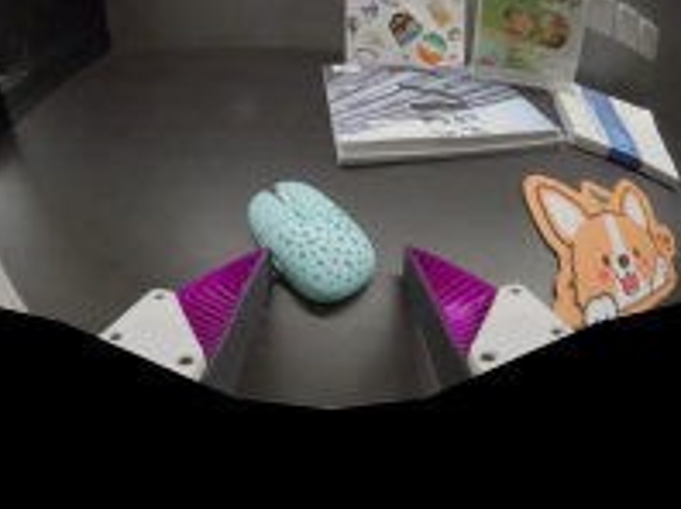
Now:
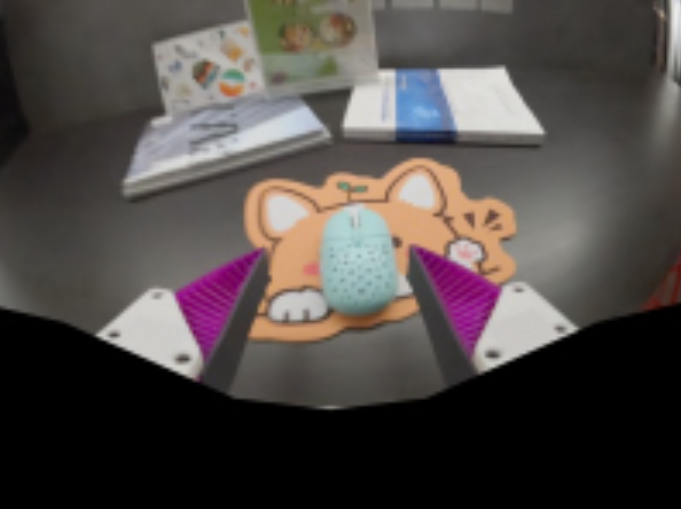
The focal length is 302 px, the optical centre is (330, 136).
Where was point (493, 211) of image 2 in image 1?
[666, 235]
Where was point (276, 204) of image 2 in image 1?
[554, 204]
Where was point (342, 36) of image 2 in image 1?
[556, 38]
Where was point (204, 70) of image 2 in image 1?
[404, 25]
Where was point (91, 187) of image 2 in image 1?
[248, 134]
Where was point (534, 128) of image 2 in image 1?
[674, 174]
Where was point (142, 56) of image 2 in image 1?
out of view
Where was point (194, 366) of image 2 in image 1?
on the gripper
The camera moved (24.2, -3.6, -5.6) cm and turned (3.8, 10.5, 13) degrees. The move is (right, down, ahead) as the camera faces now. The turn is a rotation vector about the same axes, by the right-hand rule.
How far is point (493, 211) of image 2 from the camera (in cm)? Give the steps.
Match in image 1: (666, 235)
Lens distortion: too large to triangulate
Depth: about 27.1 cm
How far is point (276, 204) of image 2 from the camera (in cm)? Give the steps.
Match in image 1: (554, 204)
Lens distortion: too large to triangulate
Depth: about 31.5 cm
